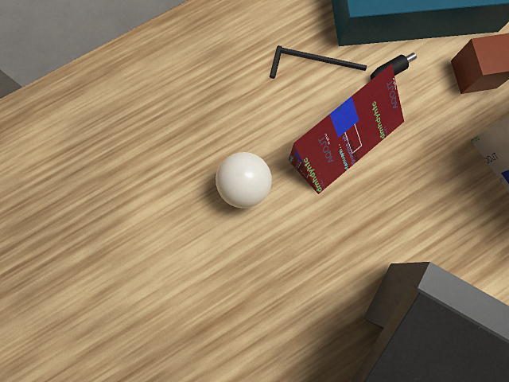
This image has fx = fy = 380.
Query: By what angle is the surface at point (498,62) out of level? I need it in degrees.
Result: 0
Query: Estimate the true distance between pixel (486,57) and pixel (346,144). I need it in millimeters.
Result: 118
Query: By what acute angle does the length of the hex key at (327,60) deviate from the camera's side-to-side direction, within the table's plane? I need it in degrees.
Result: 13
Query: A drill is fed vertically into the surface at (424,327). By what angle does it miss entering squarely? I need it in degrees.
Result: 16
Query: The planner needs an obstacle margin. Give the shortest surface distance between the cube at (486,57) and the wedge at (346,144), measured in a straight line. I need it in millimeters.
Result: 52
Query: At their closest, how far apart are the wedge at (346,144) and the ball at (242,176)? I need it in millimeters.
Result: 19
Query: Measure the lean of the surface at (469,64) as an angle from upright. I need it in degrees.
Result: 0
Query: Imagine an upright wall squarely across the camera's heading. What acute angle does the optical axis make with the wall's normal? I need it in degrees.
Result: 78
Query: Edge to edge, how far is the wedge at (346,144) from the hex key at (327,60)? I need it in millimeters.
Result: 17
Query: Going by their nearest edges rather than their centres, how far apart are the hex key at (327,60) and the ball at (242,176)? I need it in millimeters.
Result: 72
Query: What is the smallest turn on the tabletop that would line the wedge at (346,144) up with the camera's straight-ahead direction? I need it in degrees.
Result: 50
